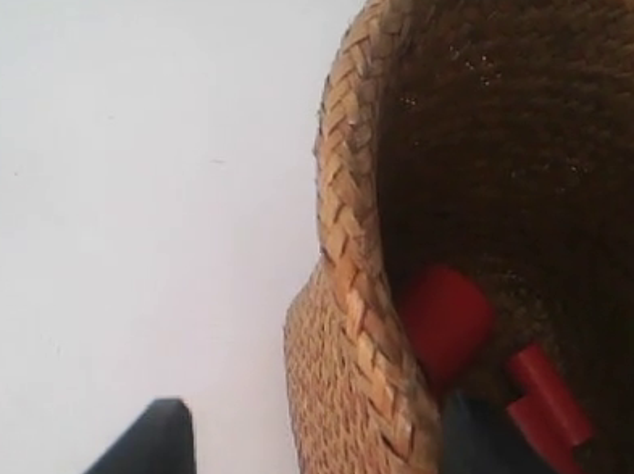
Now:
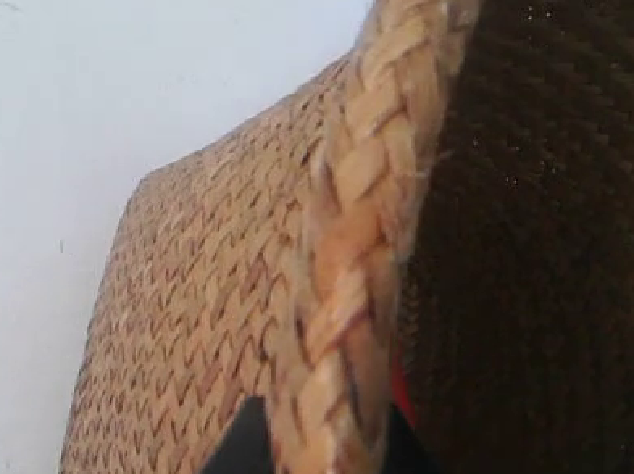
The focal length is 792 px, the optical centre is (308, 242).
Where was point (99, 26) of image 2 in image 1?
[278, 155]
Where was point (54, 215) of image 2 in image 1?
[270, 303]
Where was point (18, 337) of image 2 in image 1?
[261, 398]
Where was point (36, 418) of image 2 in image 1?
[284, 458]
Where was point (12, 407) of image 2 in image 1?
[266, 451]
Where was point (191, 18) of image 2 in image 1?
hidden
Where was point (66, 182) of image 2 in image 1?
[275, 277]
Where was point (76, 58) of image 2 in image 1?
[266, 183]
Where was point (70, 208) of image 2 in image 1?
[281, 296]
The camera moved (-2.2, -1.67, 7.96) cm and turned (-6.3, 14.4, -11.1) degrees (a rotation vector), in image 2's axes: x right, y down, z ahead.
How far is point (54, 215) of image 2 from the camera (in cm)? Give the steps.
In image 1: (270, 303)
Lens distortion: small
With the camera's turn undone = (270, 303) rotated by (6.3, -14.4, 11.1) degrees = (62, 188)
Parallax in y = 188 − 215 = -27 px
Pixels from centre = 188 − 242 = -54 px
Depth = (focal length × move down − pixels from centre × move ahead) / parallax = (792 × (-1.67) − (-54) × 7.96) / (-27) = (-1322.64 − (-429.84)) / (-27) = -892.8 / (-27) = 33.1 cm
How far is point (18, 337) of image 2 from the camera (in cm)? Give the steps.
In image 1: (261, 398)
Lens distortion: small
With the camera's turn undone = (261, 398) rotated by (6.3, -14.4, 11.1) degrees = (35, 283)
Parallax in y = 283 − 337 = -54 px
Pixels from centre = 283 − 242 = 41 px
Depth = (focal length × move down − pixels from centre × move ahead) / parallax = (792 × (-1.67) − 41 × 7.96) / (-54) = (-1322.64 − 326.36) / (-54) = -1649 / (-54) = 30.5 cm
